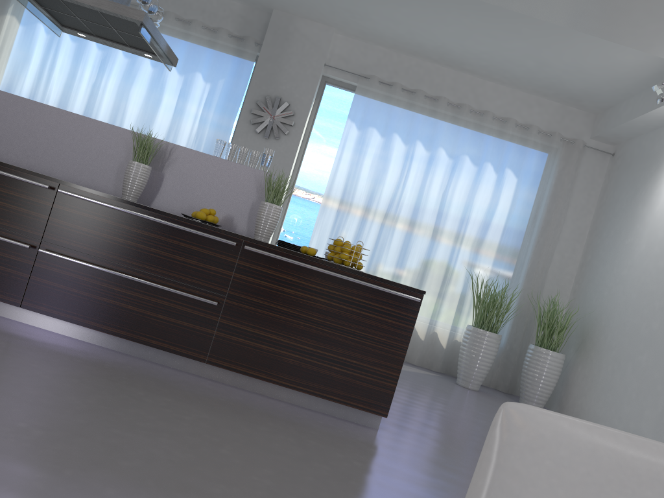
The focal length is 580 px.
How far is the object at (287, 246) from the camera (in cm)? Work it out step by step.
Opposite edges: (276, 242), (300, 249)
Real size ≈ 17.1 cm
Size in the image = √((300 - 276)² + (249 - 242)²) = 25 px
Distance = focal length · real size / size in the image = 580 · 17.1 / 25 = 396.7 cm
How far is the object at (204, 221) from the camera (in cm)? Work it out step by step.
Opposite edges: (181, 215), (221, 227)
Real size ≈ 25.5 cm
Size in the image = √((221 - 181)² + (227 - 215)²) = 42 px
Distance = focal length · real size / size in the image = 580 · 25.5 / 42 = 352.1 cm
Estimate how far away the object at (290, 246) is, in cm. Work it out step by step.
Opposite edges: (277, 242), (300, 249)
Real size ≈ 17.4 cm
Size in the image = √((300 - 277)² + (249 - 242)²) = 24 px
Distance = focal length · real size / size in the image = 580 · 17.4 / 24 = 420.5 cm
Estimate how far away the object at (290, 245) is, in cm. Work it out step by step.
Opposite edges: (276, 242), (300, 249)
Real size ≈ 17.0 cm
Size in the image = √((300 - 276)² + (249 - 242)²) = 25 px
Distance = focal length · real size / size in the image = 580 · 17.0 / 25 = 394.4 cm
